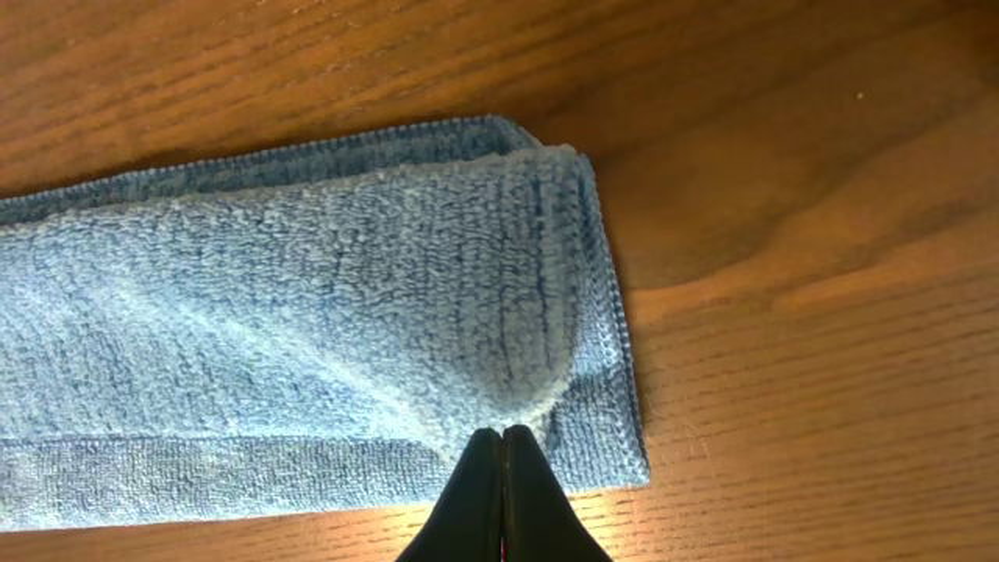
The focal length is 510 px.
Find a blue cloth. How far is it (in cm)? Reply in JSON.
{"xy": [297, 309], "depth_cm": 12.2}
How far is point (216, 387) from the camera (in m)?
0.142
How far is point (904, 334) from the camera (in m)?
0.129
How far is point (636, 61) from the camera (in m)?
0.126
